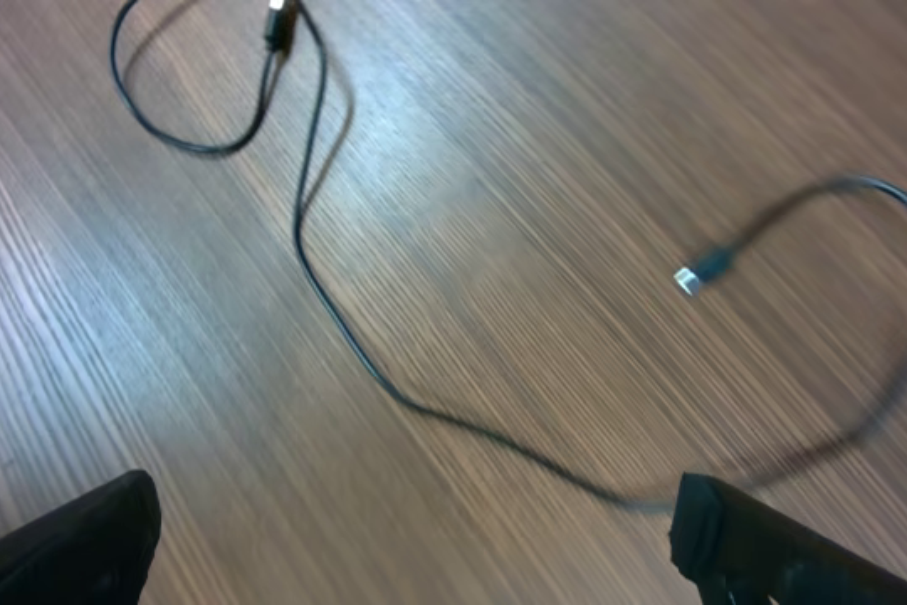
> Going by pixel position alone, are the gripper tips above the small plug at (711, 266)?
No.
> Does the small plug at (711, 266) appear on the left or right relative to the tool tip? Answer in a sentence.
I'd say right.
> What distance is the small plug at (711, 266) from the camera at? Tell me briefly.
24.6 cm.
